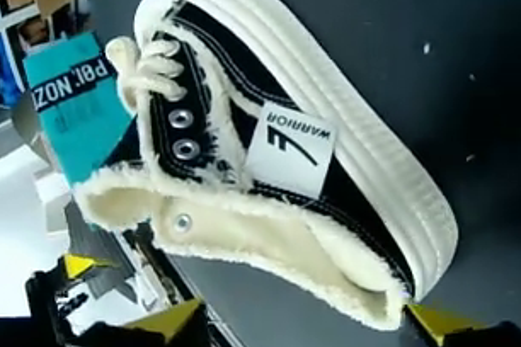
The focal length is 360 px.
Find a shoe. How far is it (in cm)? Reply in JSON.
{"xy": [276, 160], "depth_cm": 15.0}
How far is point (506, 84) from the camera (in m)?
0.116
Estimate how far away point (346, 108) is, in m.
0.168
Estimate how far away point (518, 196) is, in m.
0.131
